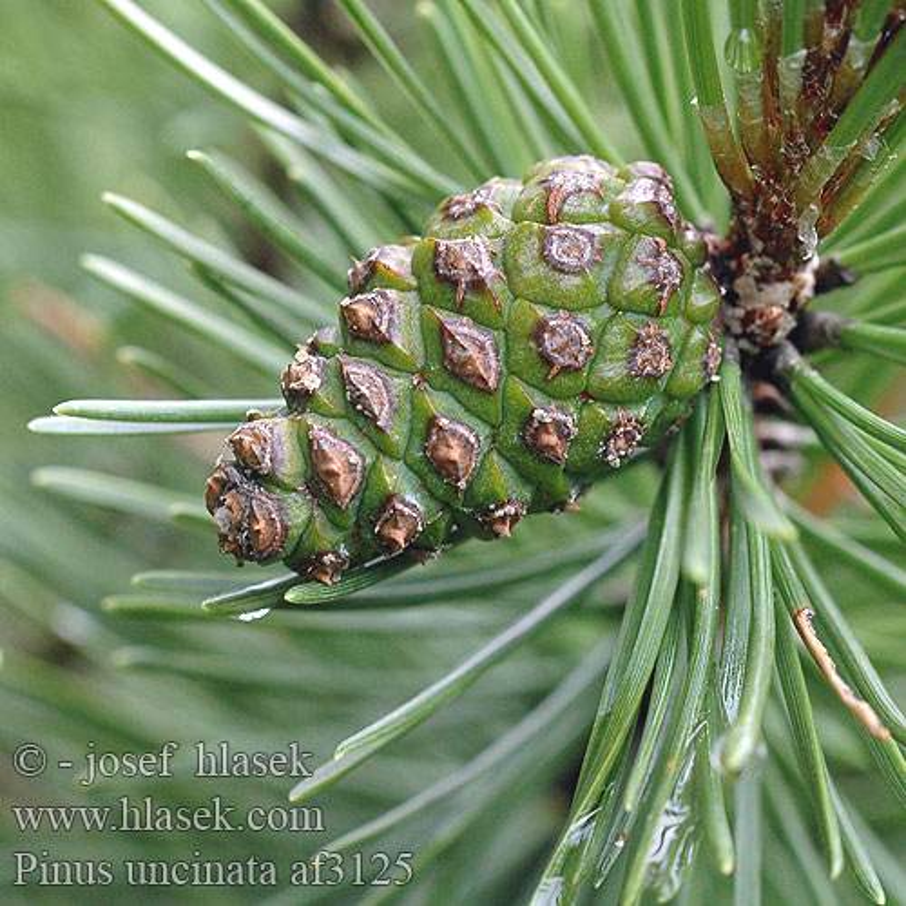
What's the distance between the pine cone near (x=479, y=374) and the spot at pixel (x=510, y=459)? Approximately 7mm
Distance of the spot at pixel (x=392, y=399) from the lens? Approximately 113mm
In three-dimensional space, how far apart are the spot at pixel (x=432, y=406) and the spot at pixel (x=501, y=332)? Approximately 8mm
How far off is the pine cone near (x=479, y=374) from whoever took this picture? Approximately 112mm
Where along the depth axis is the spot at pixel (x=432, y=406), counting from the camera? Approximately 113mm
